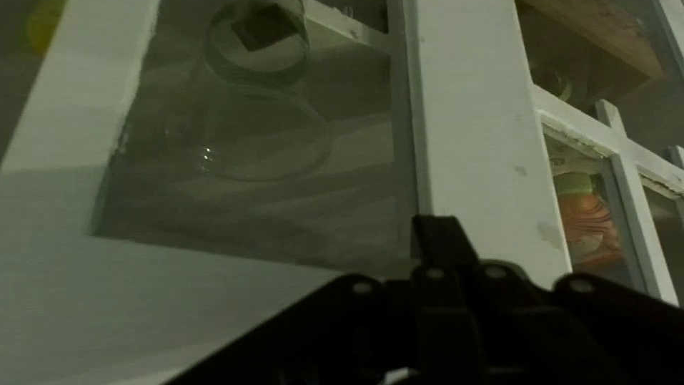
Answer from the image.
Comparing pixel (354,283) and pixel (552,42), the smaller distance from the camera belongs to pixel (354,283).
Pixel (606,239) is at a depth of 42.2 cm.
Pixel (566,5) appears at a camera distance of 57.9 cm.
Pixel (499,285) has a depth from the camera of 12.2 cm.
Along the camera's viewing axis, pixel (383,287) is 12.2 cm out.
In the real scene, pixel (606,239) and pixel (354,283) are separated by 36.9 cm, point to point.
